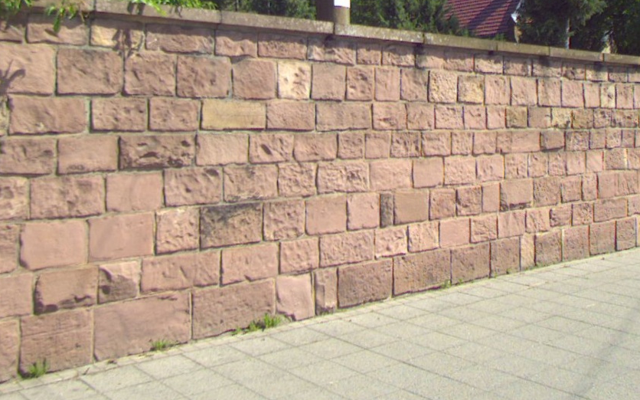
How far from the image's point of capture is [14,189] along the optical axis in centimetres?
396

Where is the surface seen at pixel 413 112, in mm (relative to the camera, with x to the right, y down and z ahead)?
(720, -644, 5737)

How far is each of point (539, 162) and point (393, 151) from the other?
1.82m

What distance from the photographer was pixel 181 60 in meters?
4.51

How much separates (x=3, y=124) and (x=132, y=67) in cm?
77

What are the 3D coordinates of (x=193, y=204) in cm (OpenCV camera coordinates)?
(-76, 2, 463)

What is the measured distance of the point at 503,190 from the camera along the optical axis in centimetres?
646

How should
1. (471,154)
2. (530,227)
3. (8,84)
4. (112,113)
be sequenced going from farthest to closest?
(530,227) > (471,154) > (112,113) > (8,84)

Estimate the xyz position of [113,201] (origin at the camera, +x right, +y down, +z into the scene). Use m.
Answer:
(-1.15, 0.00, 4.29)

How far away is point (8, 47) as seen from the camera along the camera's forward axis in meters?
3.89

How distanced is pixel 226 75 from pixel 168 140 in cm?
58

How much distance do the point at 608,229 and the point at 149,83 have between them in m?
5.11

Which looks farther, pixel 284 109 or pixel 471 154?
pixel 471 154

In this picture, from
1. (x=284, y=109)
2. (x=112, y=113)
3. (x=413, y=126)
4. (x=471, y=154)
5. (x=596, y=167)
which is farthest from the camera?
(x=596, y=167)

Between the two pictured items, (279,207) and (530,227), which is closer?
(279,207)

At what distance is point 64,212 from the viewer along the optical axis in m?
4.13

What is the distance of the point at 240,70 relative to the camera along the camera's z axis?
4.77m

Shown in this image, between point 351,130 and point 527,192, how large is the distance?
6.92 feet

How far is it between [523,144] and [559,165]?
1.94ft

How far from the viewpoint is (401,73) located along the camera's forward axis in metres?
5.68

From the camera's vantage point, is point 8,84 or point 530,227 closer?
point 8,84

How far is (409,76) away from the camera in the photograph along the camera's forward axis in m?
5.73

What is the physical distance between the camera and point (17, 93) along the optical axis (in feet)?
13.0
